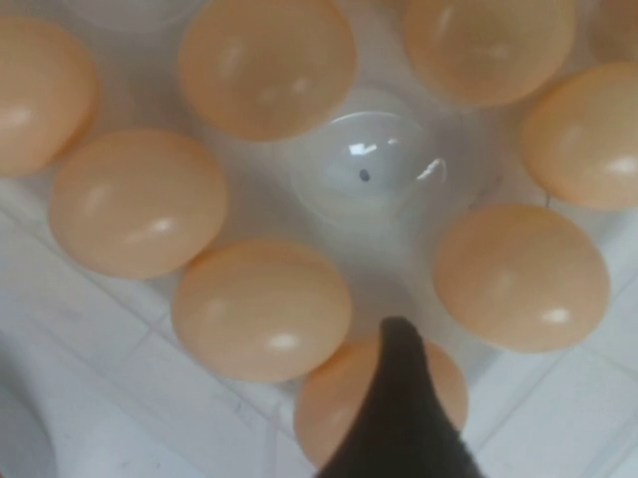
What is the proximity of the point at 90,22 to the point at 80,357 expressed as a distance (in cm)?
11.2

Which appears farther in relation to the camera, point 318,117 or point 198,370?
point 198,370

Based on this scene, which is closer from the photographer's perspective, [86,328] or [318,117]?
[318,117]

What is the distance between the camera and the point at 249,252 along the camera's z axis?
0.567 ft

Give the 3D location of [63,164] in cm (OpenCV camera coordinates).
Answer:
(-7.1, -2.3, 17.4)

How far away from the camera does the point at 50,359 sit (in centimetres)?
21.0

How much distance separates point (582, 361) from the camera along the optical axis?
0.210 meters

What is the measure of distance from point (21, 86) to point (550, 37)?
0.141 metres

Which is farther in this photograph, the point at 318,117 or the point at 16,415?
the point at 16,415

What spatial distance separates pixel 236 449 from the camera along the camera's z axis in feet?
0.699

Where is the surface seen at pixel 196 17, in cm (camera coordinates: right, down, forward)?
(-3.2, -6.5, 17.1)

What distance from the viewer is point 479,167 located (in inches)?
7.97

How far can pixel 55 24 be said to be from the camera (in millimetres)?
192

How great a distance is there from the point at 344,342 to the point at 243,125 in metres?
0.073

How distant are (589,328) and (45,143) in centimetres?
15.9

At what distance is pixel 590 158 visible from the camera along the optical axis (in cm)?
16.7

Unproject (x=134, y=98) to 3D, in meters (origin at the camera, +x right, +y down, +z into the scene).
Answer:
(-0.057, -0.048, 0.195)

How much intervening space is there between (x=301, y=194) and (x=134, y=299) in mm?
68

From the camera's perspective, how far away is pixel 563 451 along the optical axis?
0.699 ft

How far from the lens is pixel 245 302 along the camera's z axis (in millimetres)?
166

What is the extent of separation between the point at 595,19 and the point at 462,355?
0.118 meters
